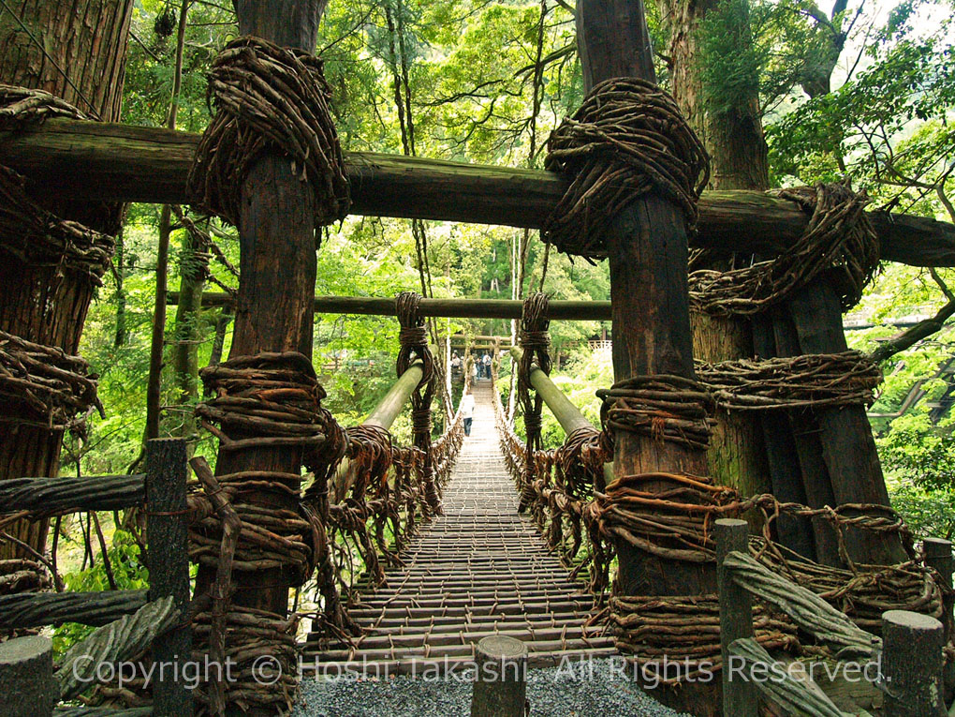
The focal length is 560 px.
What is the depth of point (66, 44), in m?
3.71
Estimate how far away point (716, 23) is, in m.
4.89
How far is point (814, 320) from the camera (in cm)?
419.7
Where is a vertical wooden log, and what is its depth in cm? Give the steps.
Position in the image: (844, 426)
Endpoints: (809, 287), (879, 564)
Size in the image = √((879 − 809)² + (564 − 287)²) = 286 px
Real size ≈ 205.1 cm
Distance = focal length × real size / size in the image = 560 × 205.1 / 286 = 401.6 cm
